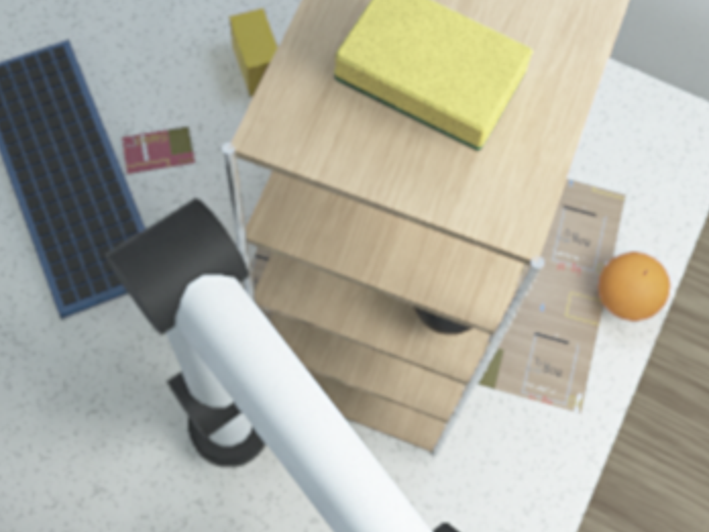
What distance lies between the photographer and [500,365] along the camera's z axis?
124.1 cm

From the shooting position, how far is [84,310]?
124.3cm

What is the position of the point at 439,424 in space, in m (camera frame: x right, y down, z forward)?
(0.096, 0.181, 1.202)

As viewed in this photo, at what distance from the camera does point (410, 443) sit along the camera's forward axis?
3.929 feet

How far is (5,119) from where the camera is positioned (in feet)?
4.321

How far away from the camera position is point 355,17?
72.4 cm

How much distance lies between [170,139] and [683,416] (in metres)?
1.071

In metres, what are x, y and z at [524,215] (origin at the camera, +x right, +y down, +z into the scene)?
(0.109, -0.032, 0.673)

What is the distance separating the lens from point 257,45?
1311mm

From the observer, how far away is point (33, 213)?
1.272 m

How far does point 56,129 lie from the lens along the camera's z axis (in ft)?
4.324

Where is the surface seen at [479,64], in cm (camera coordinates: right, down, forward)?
(8.1, -13.0, 67.9)

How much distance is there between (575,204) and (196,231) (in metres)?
0.710

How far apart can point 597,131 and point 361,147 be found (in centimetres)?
75.3

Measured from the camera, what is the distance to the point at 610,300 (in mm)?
1226
